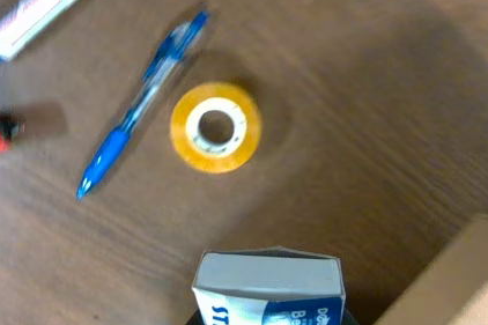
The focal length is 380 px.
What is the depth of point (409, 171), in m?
0.272
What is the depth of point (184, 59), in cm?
23.7
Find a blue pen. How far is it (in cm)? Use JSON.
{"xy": [179, 41], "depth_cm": 22.7}
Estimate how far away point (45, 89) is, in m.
0.235
